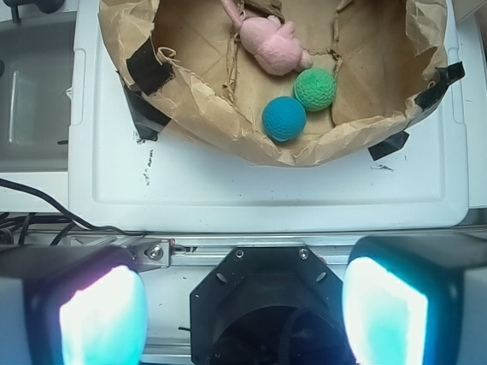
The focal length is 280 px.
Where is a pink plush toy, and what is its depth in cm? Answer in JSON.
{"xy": [268, 43], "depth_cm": 25.4}
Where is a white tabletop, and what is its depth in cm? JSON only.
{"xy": [255, 179], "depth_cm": 28.2}
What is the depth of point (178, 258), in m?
0.280
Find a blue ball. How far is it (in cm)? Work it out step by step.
Location: (283, 120)
Opposite edges: (284, 97), (284, 142)
Apparent size = 142 - 97 = 45 px
True size ≈ 4.2 cm
Distance from the camera = focal length · true size / apparent size = 280 · 4.2 / 45 = 26.1 cm
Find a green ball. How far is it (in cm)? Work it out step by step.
Location: (315, 91)
Opposite edges: (314, 67), (314, 112)
Apparent size = 112 - 67 = 45 px
True size ≈ 4.1 cm
Distance from the camera = focal length · true size / apparent size = 280 · 4.1 / 45 = 25.5 cm
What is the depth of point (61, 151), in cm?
29.9
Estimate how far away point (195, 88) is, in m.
0.166
